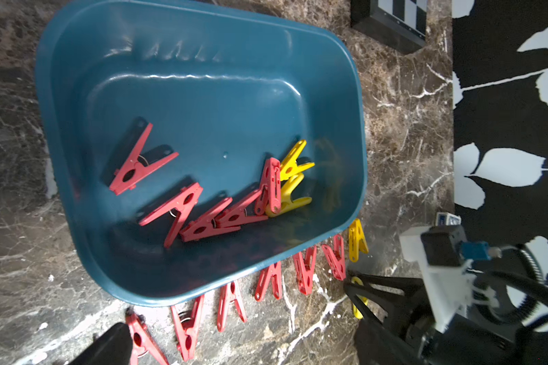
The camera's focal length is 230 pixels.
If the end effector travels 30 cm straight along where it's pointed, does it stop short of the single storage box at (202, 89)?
No
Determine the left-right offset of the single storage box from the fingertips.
3.4 cm left
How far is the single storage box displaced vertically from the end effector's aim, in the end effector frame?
7.7 cm up
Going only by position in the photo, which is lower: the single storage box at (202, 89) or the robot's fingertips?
The robot's fingertips
